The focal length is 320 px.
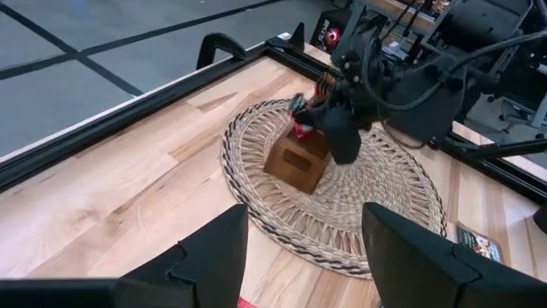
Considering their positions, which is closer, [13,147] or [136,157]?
[136,157]

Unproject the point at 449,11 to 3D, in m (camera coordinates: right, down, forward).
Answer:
(0.180, -0.146, 0.330)

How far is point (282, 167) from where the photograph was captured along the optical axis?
1.475 feet

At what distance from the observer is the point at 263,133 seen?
1.761ft

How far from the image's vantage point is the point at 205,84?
1.957ft

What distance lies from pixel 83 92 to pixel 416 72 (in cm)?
188.7

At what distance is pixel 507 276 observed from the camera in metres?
0.06

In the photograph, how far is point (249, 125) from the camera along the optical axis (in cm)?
53.9

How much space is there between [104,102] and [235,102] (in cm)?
144.4

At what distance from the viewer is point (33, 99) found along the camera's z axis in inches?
63.55

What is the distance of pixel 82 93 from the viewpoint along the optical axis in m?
1.75

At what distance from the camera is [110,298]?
0.04m

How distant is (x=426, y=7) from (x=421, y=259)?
6.670ft

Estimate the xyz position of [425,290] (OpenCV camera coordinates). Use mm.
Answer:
(33, 29, 68)

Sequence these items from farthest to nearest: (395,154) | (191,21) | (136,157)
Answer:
(191,21) → (395,154) → (136,157)

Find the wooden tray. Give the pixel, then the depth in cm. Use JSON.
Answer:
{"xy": [297, 164], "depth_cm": 44.2}

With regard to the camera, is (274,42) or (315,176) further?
(274,42)

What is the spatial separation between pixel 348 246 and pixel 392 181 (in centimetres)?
18.1
